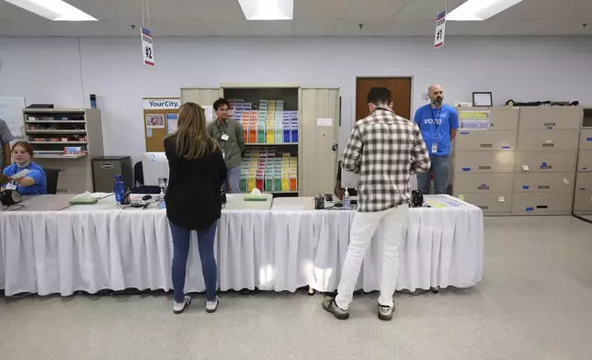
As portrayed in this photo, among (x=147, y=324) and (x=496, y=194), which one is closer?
(x=147, y=324)

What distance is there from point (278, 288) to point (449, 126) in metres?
2.66

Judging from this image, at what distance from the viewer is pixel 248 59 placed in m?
6.04

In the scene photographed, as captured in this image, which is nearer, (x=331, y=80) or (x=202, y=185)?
(x=202, y=185)

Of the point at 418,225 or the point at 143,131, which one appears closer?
the point at 418,225

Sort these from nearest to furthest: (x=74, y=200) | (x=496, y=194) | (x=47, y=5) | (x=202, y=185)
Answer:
(x=202, y=185) → (x=74, y=200) → (x=47, y=5) → (x=496, y=194)

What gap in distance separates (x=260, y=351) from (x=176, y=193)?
1158 millimetres

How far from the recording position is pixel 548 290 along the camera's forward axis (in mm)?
3189

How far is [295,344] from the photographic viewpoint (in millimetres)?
2400

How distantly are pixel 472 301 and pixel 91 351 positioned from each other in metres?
2.76

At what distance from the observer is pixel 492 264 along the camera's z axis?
376 centimetres

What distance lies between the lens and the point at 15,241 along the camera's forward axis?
2.87 meters

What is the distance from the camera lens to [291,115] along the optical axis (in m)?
5.67

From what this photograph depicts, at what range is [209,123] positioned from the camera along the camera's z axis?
5.23 metres

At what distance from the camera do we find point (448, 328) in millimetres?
2604

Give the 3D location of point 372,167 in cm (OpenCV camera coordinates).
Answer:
(50, -8, 244)

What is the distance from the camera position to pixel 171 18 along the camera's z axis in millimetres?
4875

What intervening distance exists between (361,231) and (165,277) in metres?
1.59

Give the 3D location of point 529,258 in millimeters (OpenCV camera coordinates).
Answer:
(2466, 832, 3951)

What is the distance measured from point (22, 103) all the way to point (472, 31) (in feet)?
23.6

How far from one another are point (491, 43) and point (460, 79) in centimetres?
74

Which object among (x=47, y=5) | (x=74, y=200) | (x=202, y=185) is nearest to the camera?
(x=202, y=185)

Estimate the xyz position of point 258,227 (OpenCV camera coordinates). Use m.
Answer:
(-0.29, 0.37, 2.91)
